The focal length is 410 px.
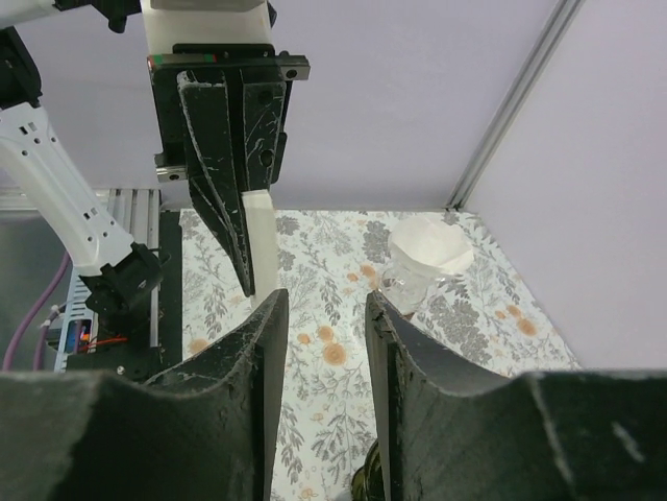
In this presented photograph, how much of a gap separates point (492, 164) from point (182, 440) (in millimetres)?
1027

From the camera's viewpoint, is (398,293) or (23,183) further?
(398,293)

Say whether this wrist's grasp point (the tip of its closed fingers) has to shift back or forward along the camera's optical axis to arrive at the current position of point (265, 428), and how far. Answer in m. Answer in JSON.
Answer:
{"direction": "back", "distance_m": 0.059}

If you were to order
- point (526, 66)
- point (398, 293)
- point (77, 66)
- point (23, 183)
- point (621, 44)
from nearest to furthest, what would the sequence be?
1. point (23, 183)
2. point (398, 293)
3. point (77, 66)
4. point (621, 44)
5. point (526, 66)

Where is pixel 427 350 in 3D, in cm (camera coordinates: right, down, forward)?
(2.1, 2.2, 9.0)

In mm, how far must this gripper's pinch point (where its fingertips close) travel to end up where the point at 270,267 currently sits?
97

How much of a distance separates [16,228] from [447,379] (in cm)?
82.4

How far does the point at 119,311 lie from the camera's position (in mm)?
513

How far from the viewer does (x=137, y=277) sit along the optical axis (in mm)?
518

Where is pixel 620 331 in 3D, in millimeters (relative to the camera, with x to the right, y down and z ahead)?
(498, 137, 696)

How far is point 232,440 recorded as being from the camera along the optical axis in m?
0.062

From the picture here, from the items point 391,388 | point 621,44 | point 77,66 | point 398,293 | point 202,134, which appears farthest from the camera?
point 621,44

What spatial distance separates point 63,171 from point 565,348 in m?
0.865

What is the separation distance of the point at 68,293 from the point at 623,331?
2.986 feet

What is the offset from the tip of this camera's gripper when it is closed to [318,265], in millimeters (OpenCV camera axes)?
(-23, 9, 634)

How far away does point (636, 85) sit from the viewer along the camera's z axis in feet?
2.149

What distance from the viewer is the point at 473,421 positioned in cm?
4.6

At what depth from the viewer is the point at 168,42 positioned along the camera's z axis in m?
0.187

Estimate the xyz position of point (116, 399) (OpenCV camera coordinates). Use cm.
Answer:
(-1.9, 1.3, 3.5)

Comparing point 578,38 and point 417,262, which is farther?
point 578,38

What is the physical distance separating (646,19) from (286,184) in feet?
2.260

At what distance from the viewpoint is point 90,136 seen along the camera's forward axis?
0.715 metres

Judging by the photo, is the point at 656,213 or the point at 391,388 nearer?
the point at 391,388

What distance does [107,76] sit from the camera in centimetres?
65.1

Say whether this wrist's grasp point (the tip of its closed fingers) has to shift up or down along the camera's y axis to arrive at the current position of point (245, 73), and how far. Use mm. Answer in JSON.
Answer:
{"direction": "up", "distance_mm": 103}

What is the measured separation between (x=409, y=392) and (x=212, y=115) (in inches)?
6.66

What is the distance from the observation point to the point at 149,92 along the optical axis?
26.99 inches
